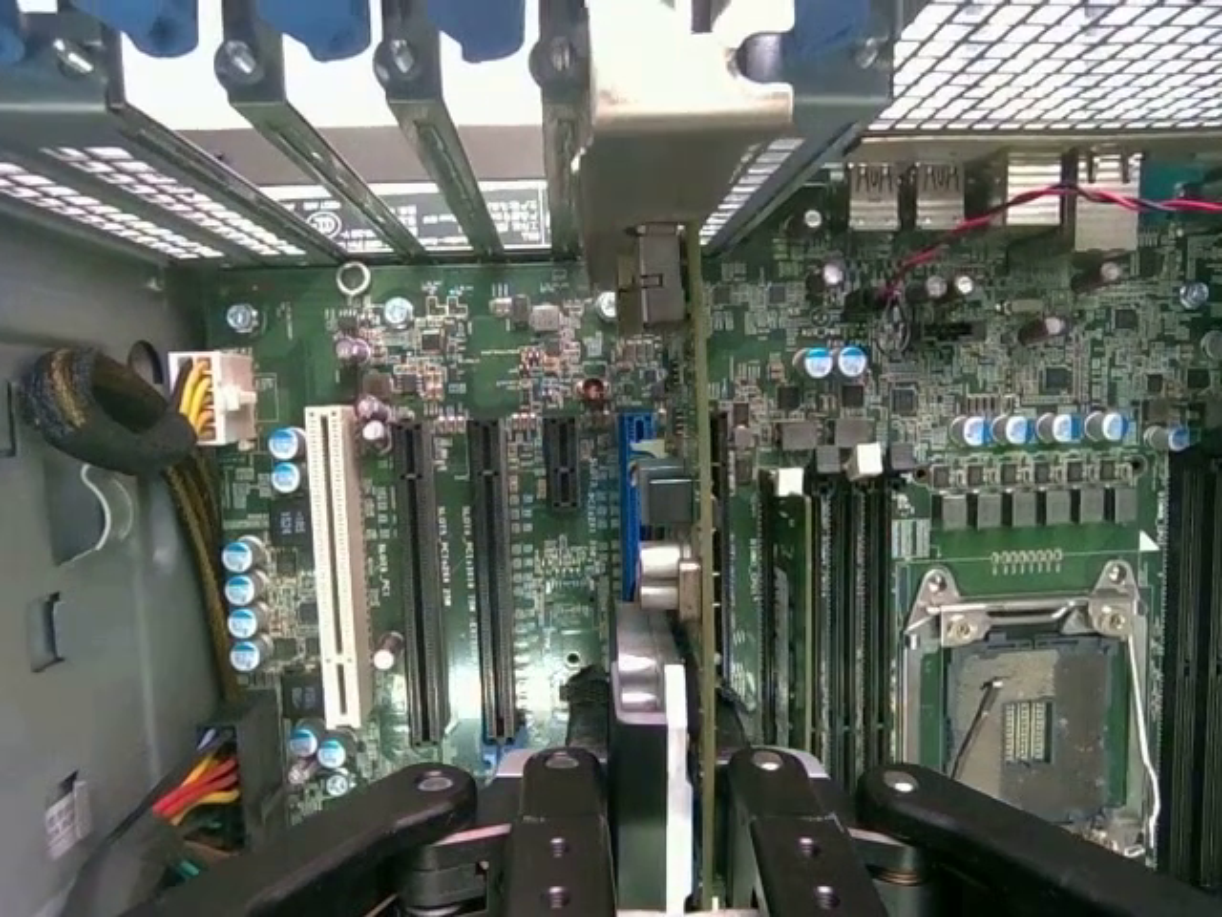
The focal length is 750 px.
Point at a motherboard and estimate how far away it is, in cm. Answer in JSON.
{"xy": [948, 440], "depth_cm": 21.6}
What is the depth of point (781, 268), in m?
0.209
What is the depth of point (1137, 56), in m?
0.135
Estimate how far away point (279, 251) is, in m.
0.184
